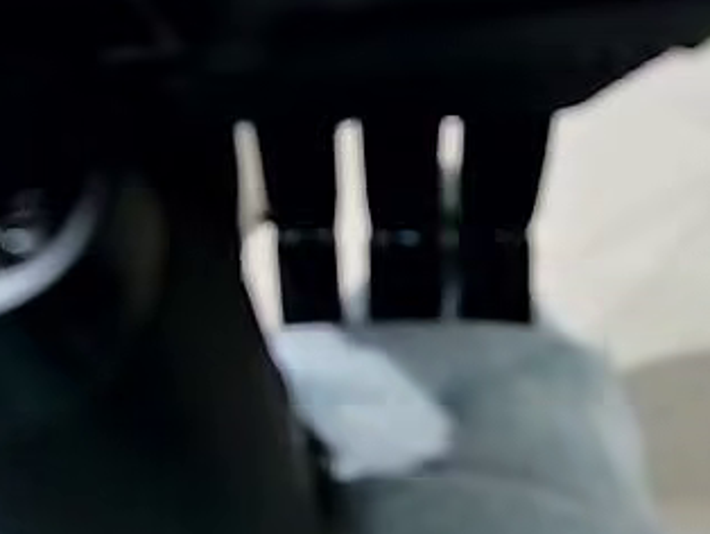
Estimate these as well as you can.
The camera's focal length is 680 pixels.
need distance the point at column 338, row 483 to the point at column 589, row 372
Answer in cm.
4.9
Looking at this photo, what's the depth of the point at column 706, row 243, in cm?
21.4
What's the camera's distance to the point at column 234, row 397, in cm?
6.8
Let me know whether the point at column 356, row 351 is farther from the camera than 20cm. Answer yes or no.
no
